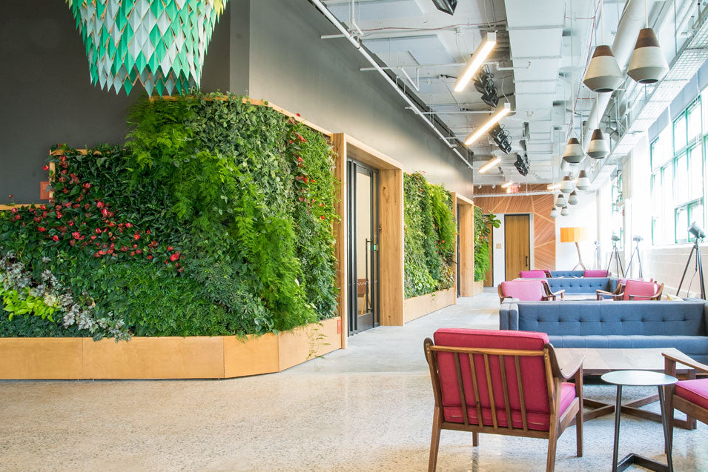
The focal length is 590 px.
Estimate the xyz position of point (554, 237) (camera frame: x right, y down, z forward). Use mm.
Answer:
(7139, 53, 21110)

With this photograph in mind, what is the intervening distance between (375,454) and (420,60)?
288 inches

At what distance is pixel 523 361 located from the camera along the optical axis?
2.88 m

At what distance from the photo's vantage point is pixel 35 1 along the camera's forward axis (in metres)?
5.97

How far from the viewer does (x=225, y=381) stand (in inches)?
212

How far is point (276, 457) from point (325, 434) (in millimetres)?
499

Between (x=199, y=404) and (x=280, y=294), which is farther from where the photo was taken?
(x=280, y=294)

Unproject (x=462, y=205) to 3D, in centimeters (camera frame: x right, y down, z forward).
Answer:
(303, -85, 1663)

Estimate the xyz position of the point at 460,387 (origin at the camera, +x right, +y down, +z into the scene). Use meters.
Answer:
(0.54, 0.78, 3.04)

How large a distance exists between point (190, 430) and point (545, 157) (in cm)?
1306

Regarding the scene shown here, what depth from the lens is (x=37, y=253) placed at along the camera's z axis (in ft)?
18.1

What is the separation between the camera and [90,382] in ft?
17.8

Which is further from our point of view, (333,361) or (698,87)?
(698,87)

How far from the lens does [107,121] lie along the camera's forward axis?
5.78 m

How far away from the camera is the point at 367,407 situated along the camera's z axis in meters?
4.47

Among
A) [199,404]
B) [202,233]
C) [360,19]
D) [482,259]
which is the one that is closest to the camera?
[199,404]

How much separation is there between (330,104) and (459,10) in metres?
2.07

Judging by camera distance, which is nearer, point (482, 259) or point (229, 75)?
point (229, 75)

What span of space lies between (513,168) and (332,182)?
43.9 ft

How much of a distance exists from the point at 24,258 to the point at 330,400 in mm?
3196

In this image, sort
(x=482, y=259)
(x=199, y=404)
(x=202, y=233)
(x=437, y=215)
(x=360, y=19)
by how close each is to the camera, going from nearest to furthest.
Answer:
(x=199, y=404) → (x=202, y=233) → (x=360, y=19) → (x=437, y=215) → (x=482, y=259)

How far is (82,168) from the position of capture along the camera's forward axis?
5558 millimetres

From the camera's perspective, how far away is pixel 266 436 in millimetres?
3762
